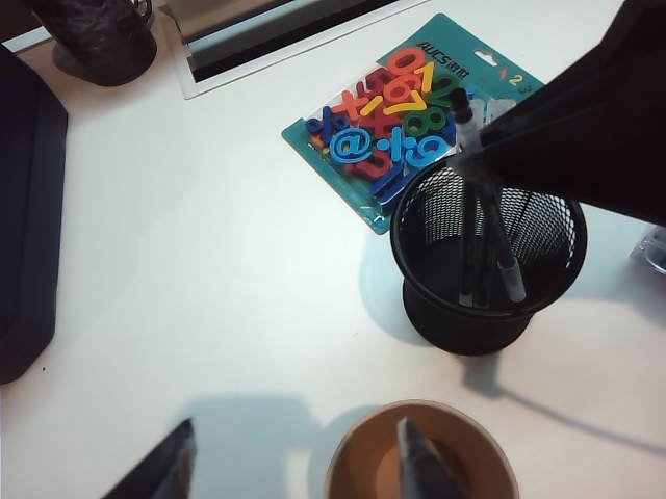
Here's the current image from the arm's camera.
<question>Tell me whether the dark mug at [105, 33] is above or below the gripper axis in the wrist view, and how far.
a. down 45 mm
b. up 45 mm</question>
<answer>b</answer>
